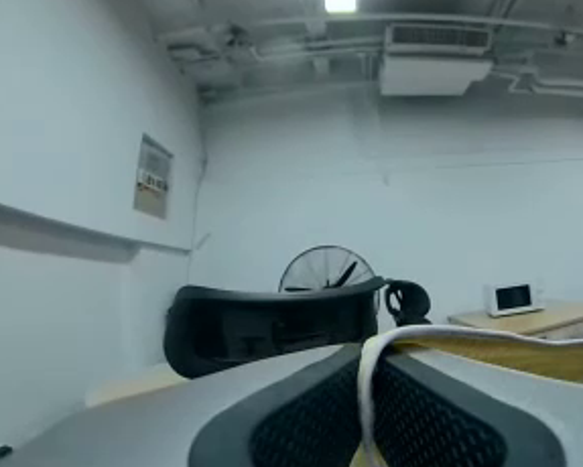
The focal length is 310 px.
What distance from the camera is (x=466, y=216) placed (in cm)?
256.7

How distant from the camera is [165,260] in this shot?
8.589ft

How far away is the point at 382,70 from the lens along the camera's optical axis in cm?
239.1

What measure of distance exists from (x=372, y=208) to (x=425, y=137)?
92.1 cm

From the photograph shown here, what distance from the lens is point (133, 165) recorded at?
2.13 meters

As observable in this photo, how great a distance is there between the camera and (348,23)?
2.36m

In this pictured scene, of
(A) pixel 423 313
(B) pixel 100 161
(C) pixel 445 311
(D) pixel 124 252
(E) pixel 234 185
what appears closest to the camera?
(A) pixel 423 313

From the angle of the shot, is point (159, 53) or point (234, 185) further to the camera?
point (234, 185)

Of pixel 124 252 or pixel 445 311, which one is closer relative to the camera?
pixel 124 252

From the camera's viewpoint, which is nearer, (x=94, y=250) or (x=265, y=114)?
(x=94, y=250)

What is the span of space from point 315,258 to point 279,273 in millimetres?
492

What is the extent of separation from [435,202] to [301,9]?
6.936ft

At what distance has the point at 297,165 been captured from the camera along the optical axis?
2.93 meters

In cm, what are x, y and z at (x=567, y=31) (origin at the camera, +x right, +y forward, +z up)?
(219.7, 150.2, 164.1)

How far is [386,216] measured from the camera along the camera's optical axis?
2715mm

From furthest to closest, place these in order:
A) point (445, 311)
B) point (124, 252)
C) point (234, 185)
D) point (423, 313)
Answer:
point (234, 185), point (445, 311), point (124, 252), point (423, 313)

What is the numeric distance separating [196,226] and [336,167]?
57.27 inches

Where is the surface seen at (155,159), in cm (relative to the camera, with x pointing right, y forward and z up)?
(-109.3, 240.0, 55.5)

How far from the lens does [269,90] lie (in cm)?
303.0

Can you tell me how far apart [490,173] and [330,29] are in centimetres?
211.1

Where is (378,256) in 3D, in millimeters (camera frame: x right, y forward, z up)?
(771, 2686, -223)

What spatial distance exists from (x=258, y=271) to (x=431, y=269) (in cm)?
156.1

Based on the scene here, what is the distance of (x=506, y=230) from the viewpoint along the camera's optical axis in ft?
8.10
